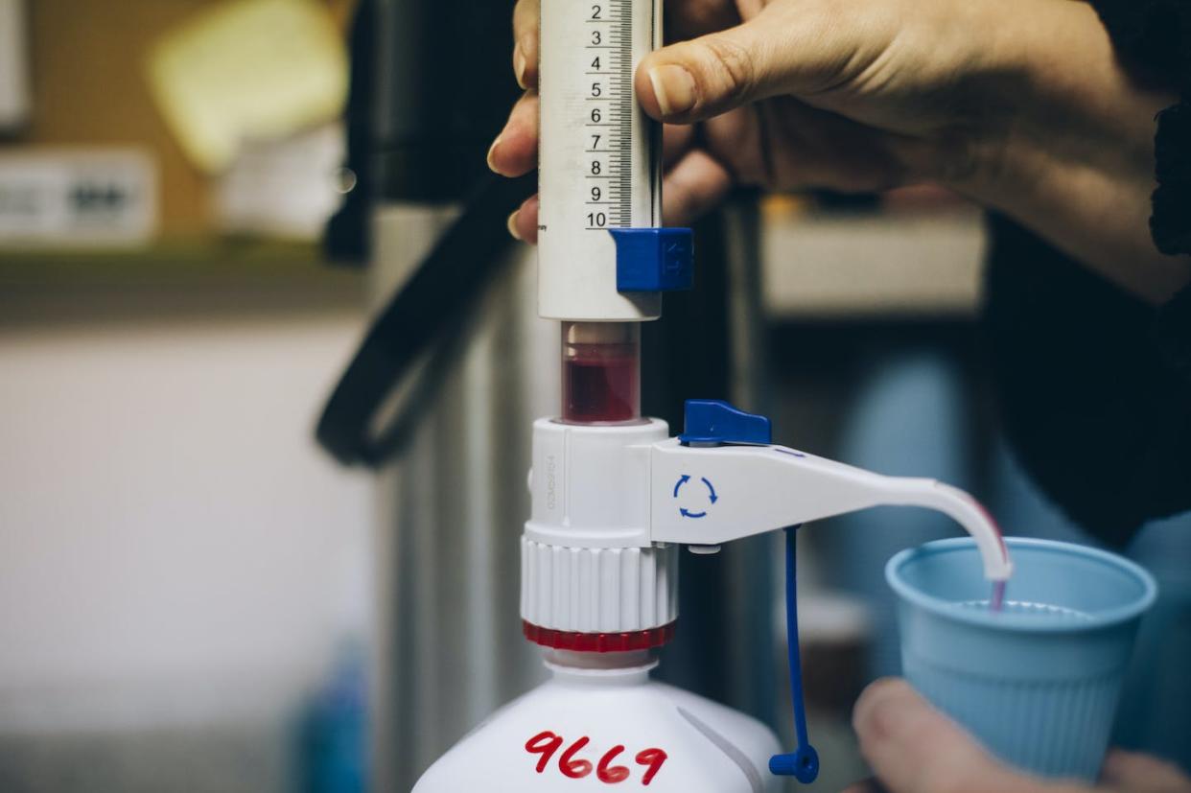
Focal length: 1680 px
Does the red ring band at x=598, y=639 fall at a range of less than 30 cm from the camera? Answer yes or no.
no
